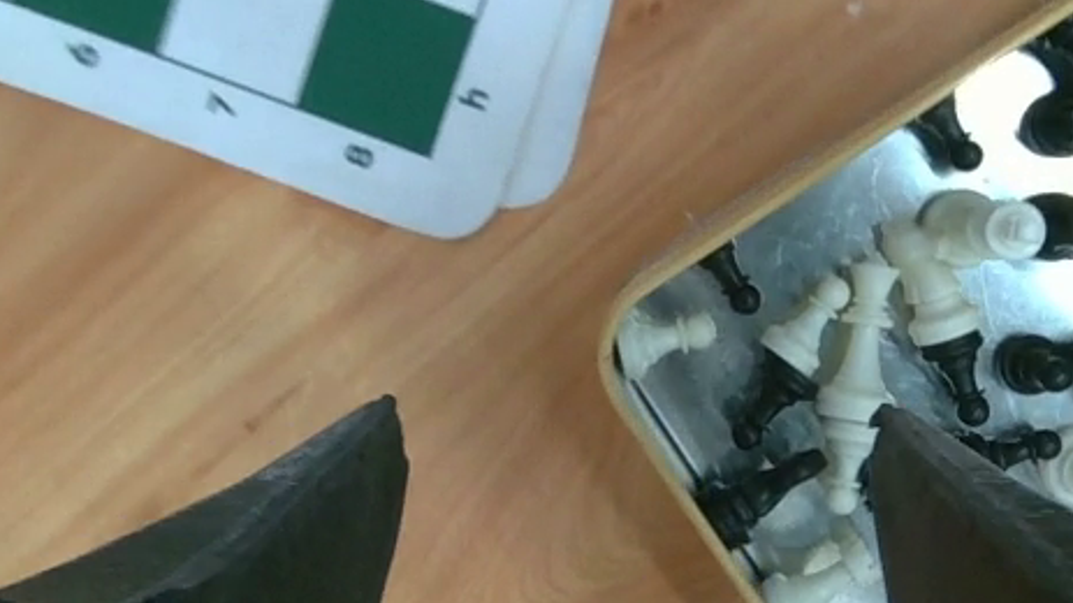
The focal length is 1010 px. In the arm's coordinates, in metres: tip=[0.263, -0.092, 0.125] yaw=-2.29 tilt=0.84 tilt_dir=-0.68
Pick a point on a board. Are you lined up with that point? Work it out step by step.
Board: pixel (290, 5)
Spot straight below the gripper: (656, 355)
Gap right in the image ≈ -0.095 m
Gap up in the image ≈ 0.087 m
Image right, in the arm's axes = (cos(yaw), sin(yaw)) = (cos(-2.29), sin(-2.29)) = (-0.659, -0.752)
Image up, in the arm's axes = (-sin(yaw), cos(yaw)) = (0.752, -0.659)
Move = gap right * image right + gap up * image up = -0.095 * (-0.659, -0.752) + 0.087 * (0.752, -0.659) = (0.128, 0.014) m
Goal = tip + move = (0.263, -0.092) + (0.128, 0.014) = (0.391, -0.078) m
Length of the move = sqrt(0.128^2 + 0.014^2) = 0.129 m
Lined up (within 0.02 m)? 0.129 >= 0.02, so no
